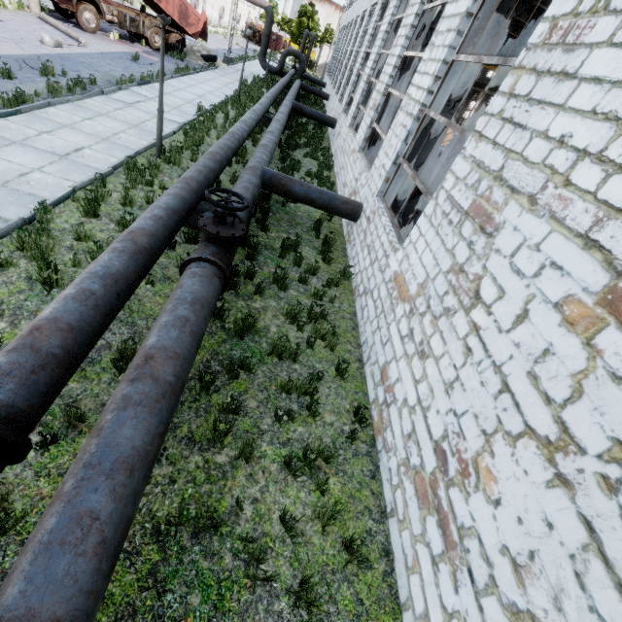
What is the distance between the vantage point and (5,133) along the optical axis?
753 centimetres

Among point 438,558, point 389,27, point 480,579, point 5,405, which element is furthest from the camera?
point 389,27

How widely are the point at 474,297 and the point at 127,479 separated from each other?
3.79 metres

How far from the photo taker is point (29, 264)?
4988 millimetres

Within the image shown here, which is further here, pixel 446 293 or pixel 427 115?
pixel 427 115

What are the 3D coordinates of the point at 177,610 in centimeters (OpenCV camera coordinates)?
(-121, 270, 280)

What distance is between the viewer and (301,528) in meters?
3.62

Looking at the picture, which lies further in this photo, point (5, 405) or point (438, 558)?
point (438, 558)

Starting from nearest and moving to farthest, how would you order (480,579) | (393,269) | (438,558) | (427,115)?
(480,579) → (438,558) → (393,269) → (427,115)

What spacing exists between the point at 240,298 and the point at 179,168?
19.3ft

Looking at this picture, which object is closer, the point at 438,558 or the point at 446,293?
the point at 438,558

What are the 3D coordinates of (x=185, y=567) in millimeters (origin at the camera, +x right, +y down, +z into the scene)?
(-1227, 2498, 3033)

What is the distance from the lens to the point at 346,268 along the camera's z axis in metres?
7.84

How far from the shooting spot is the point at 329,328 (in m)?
5.85

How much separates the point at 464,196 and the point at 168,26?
93.8ft

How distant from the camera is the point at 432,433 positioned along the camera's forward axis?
3650 mm

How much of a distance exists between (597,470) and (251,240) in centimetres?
730

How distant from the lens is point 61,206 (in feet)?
20.7

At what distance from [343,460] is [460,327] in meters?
2.44

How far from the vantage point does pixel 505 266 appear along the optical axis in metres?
3.28

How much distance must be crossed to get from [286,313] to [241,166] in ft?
25.3

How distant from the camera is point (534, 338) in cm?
275

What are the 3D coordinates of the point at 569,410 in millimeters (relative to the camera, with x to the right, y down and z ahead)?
(1927, 744, 2322)
